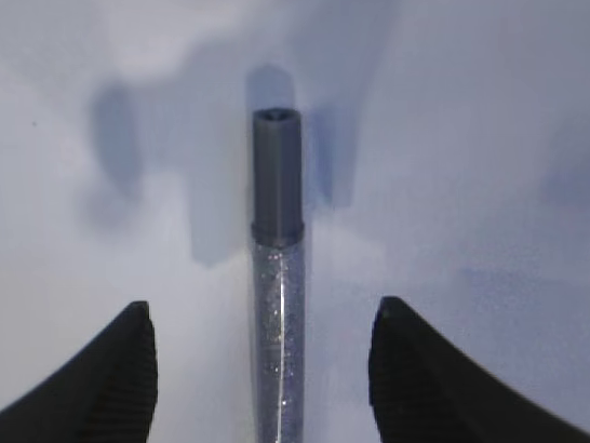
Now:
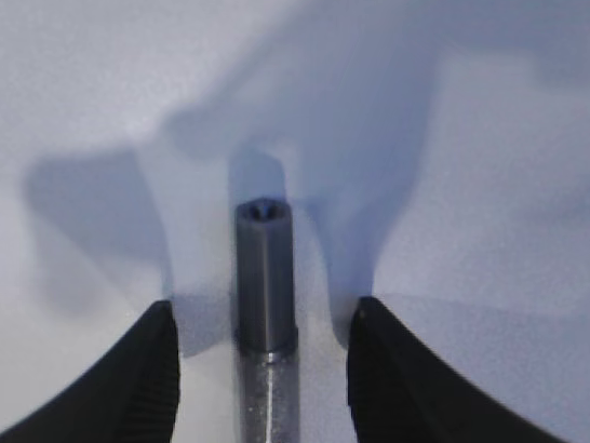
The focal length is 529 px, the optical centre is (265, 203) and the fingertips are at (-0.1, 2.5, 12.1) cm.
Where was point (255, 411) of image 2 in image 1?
[266, 292]
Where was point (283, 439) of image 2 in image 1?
[291, 320]
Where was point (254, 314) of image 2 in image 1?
[267, 204]
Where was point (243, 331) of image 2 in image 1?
[258, 221]
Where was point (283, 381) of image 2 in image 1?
[292, 266]
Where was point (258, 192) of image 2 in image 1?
[271, 103]
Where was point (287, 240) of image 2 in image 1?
[297, 138]
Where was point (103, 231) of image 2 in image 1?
[139, 141]
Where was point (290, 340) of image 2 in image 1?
[298, 231]
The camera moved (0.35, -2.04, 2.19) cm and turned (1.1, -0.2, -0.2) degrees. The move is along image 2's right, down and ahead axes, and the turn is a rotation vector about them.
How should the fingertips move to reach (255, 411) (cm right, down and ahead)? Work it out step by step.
Match in image 1: (266, 292)
Lens distortion: small
Corrected for the turn = (266, 292) rotated by (-1.1, 0.2, 0.2) degrees = (268, 302)
Parallax in y = 302 - 411 = -109 px
Pixels from centre = 302 - 203 = 99 px
Depth = (focal length · move down - pixels from centre · move ahead) / parallax = (529 · (-2.04) - 99 · 2.19) / (-109) = (-1079.16 - 216.81) / (-109) = -1295.97 / (-109) = 11.9 cm
Right of the camera = (x - centre x) · depth / focal length = (255 - 265) · 11.9 / 529 = -0.2 cm
Down from the camera = (y - centre y) · depth / focal length = (411 - 203) · 11.9 / 529 = 4.7 cm
From the fingertips = (right, down, depth) - fingertips = (-0.2, 4.7, 11.9) - (-0.1, 2.5, 12.1) = (-0.1, 2.2, -0.2) cm
Would closing now pinch that exact spot? no
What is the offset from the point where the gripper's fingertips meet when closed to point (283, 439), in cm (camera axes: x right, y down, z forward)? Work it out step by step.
Match in image 1: (291, 320)
Lens distortion: small
Corrected for the turn = (291, 320) rotated by (-1.1, 0.2, 0.2) degrees = (293, 331)
Parallax in y = 331 - 439 = -108 px
Pixels from centre = 331 - 203 = 128 px
Depth = (focal length · move down - pixels from centre · move ahead) / parallax = (529 · (-2.04) - 128 · 2.19) / (-108) = (-1079.16 - 280.32) / (-108) = -1359.48 / (-108) = 12.6 cm
Right of the camera = (x - centre x) · depth / focal length = (283 - 265) · 12.6 / 529 = 0.4 cm
Down from the camera = (y - centre y) · depth / focal length = (439 - 203) · 12.6 / 529 = 5.6 cm
From the fingertips = (right, down, depth) - fingertips = (0.4, 5.6, 12.6) - (-0.1, 2.5, 12.1) = (0.5, 3.1, 0.5) cm
Would closing now pinch that exact spot? no
